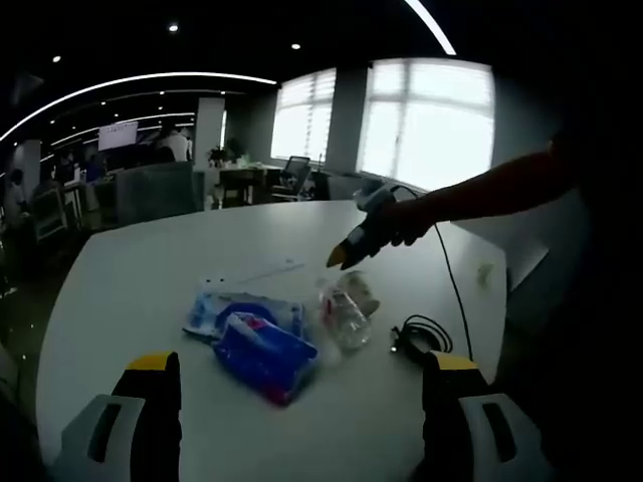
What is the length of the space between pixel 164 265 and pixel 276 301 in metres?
0.36

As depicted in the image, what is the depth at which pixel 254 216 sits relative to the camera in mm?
824

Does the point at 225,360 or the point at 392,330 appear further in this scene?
the point at 392,330

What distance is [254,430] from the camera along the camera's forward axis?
194mm

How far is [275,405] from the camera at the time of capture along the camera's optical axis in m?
0.23

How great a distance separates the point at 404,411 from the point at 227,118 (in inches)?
247.11

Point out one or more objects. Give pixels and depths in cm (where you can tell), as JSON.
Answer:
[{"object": "blue packet", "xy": [263, 353], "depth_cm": 27.3}, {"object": "white table", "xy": [151, 271], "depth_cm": 45.0}, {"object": "black coiled cable", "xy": [420, 336]}, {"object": "flatter blue-and-white pouch", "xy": [216, 309], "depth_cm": 35.7}, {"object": "clear plastic bottle", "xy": [345, 313]}]

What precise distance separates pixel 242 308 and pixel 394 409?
12.10 inches

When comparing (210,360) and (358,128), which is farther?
(358,128)

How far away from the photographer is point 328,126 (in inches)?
110.20

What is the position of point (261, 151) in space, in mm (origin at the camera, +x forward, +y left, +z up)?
(4262, 1184, 2269)

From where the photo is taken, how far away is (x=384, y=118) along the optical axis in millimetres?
2098

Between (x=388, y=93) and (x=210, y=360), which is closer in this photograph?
(x=210, y=360)

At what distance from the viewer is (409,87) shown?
5.535 ft

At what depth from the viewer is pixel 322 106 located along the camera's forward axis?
2.78m

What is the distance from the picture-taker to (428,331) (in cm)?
36.3

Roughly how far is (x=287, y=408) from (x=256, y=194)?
9.540 ft

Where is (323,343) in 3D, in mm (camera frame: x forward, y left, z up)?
(338, -13, -153)
